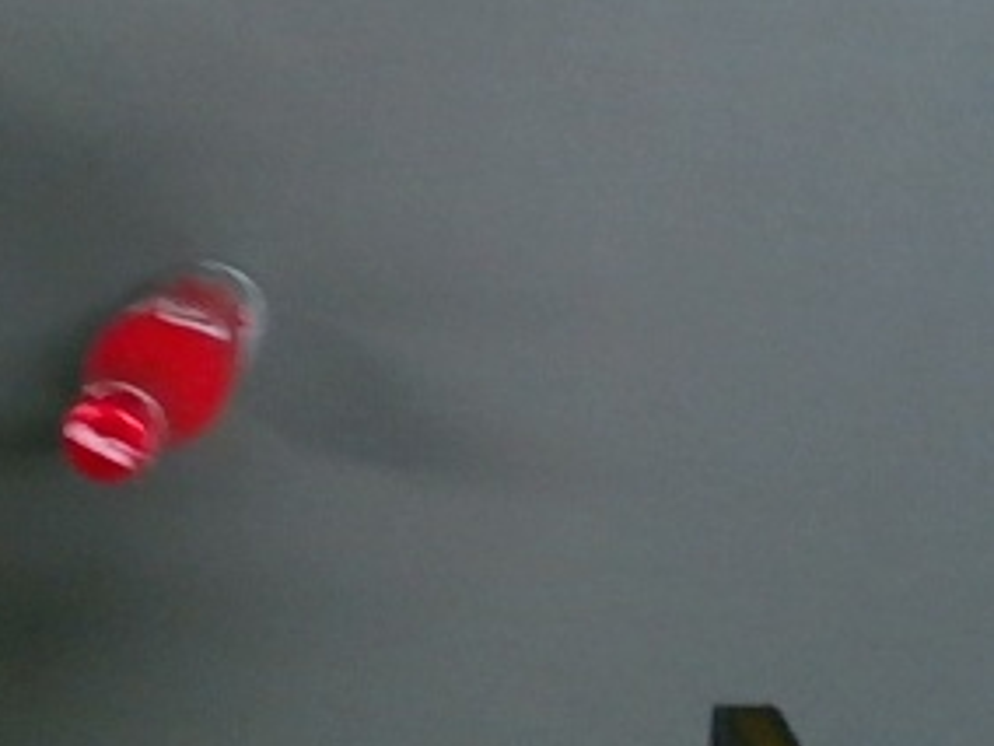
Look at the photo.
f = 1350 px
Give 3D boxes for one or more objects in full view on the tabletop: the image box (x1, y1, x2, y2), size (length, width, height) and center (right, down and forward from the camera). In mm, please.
red bottle: [63, 263, 266, 483], [51, 45, 182], [-121, -9, 515] mm

